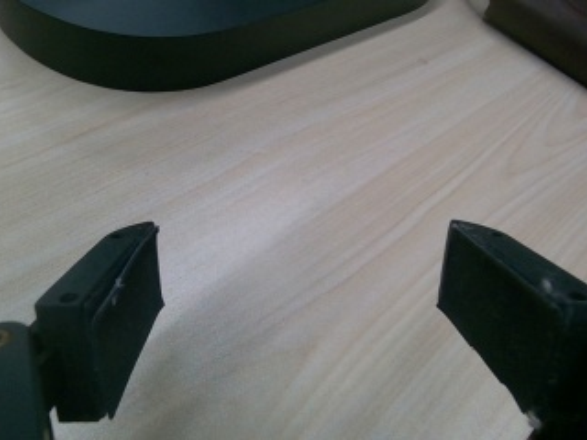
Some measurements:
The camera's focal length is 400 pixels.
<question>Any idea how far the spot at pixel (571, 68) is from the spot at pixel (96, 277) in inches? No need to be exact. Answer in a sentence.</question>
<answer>The real-world distance between the spot at pixel (571, 68) and the spot at pixel (96, 277) is approximately 12in.</answer>
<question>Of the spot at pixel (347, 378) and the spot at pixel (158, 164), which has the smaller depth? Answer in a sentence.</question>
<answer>Between the spot at pixel (347, 378) and the spot at pixel (158, 164), the lens is nearest to the spot at pixel (347, 378).</answer>
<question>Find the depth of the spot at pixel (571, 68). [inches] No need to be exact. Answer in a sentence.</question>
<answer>The distance between the lens and the spot at pixel (571, 68) is 10in.</answer>
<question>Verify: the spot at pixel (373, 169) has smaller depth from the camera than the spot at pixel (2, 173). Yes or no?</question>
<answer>no</answer>
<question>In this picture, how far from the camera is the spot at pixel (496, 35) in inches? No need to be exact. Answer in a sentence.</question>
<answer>Measured from the camera, the spot at pixel (496, 35) is 11in away.</answer>
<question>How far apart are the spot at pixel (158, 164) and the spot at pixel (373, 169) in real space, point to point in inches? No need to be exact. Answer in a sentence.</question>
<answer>In the real scene, the spot at pixel (158, 164) and the spot at pixel (373, 169) are separated by 4in, point to point.</answer>
